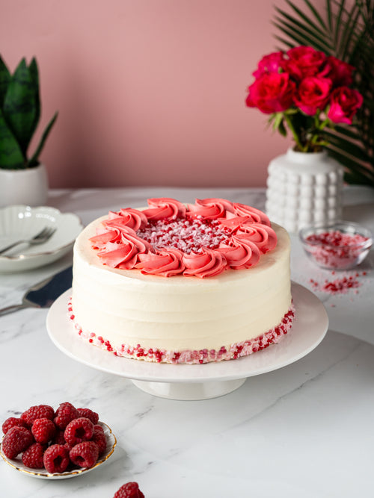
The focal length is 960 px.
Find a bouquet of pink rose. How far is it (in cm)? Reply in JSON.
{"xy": [304, 94], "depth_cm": 126.2}
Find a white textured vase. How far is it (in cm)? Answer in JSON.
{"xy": [304, 190], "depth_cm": 132.1}
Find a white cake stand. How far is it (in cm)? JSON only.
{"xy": [197, 374], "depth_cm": 87.8}
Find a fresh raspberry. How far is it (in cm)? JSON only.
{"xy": [37, 414], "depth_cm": 86.5}
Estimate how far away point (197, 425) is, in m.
0.918
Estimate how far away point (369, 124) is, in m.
1.470
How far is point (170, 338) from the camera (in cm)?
89.7
